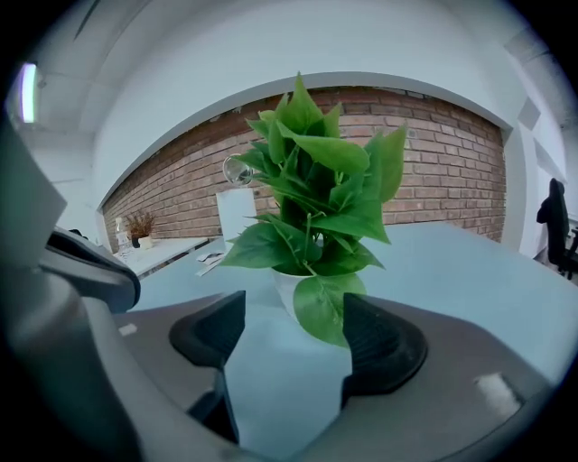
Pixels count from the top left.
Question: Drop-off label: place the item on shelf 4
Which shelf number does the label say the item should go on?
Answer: The label says it should go on shelf 4.

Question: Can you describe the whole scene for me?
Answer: A leafy green plant in a white pot stands on a pale blue-grey table, with dark gripper fingers reaching in from either side of it. Behind it is a brick wall set below a white wall, with another table and a smaller plant off to the left. Part of a dark chair shows at the right edge.

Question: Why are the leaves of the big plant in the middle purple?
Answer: They aren't purple; they're green.

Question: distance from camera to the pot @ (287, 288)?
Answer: The distance from the camera to the pot @ (287, 288) is 13.9 centimetres.

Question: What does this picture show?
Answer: It shows a gripper's view of a potted leafy plant on a table in a room with a brick wall.

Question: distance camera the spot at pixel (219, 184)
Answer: Relative to the camera, the spot at pixel (219, 184) sits at a depth of 66.5 centimetres.

